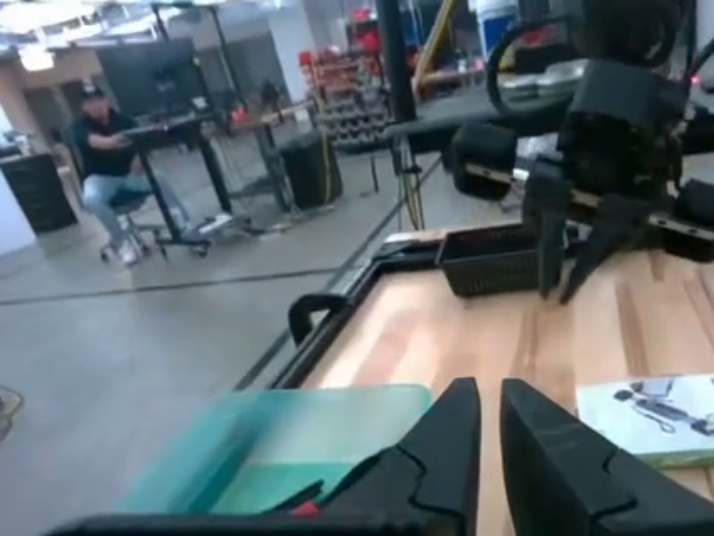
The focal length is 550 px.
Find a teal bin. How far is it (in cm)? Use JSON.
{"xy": [278, 439], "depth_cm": 44.0}
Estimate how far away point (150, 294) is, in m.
3.442
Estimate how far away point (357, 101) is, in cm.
481.1
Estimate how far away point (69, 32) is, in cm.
442.0
